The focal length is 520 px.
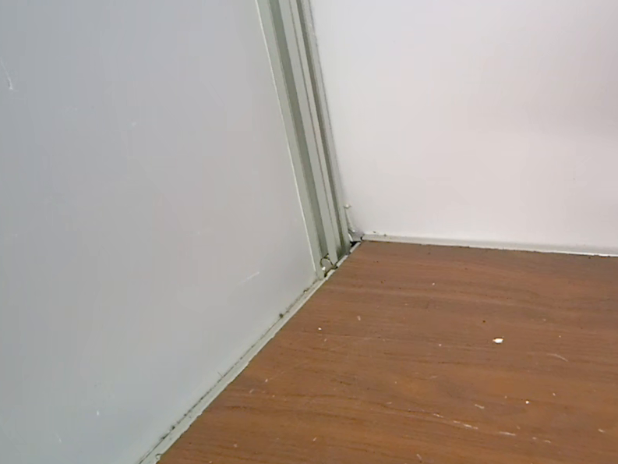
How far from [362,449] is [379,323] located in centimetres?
12.7

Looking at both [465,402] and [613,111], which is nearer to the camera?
[465,402]

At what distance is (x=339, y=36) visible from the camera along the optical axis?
522 mm

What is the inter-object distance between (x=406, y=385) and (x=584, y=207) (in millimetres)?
247

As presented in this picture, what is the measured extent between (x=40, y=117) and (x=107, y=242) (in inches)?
2.78

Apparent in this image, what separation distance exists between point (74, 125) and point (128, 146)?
3.5cm

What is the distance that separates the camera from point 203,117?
43.9cm

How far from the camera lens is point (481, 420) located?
277mm

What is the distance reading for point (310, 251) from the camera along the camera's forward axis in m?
0.55

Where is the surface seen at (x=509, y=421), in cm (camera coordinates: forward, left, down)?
(27.1, -11.2, 9.9)

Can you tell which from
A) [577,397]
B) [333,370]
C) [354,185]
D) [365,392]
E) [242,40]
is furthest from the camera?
[354,185]

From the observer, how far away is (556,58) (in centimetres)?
41.8

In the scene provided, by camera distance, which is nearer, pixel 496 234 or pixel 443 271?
pixel 443 271

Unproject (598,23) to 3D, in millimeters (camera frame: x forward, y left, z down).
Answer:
(393, -221, -151)

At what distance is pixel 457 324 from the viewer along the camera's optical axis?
37.0cm

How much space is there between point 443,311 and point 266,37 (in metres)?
0.26

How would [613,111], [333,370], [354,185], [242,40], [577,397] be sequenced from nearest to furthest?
[577,397] → [333,370] → [613,111] → [242,40] → [354,185]

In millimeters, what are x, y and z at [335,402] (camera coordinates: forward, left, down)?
(327, -16, 101)

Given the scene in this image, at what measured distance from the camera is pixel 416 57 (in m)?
0.49

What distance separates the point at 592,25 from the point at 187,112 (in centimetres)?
30.8

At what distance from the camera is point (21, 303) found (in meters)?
0.32

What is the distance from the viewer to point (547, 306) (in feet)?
1.20

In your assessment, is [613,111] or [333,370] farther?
[613,111]
